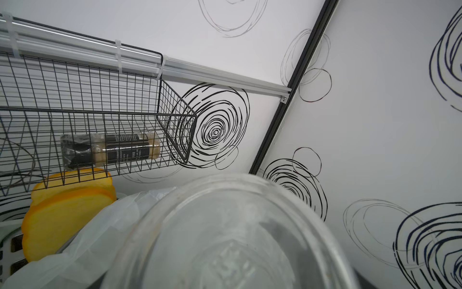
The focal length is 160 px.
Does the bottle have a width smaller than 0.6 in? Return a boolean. false
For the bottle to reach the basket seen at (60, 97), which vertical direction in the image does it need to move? up
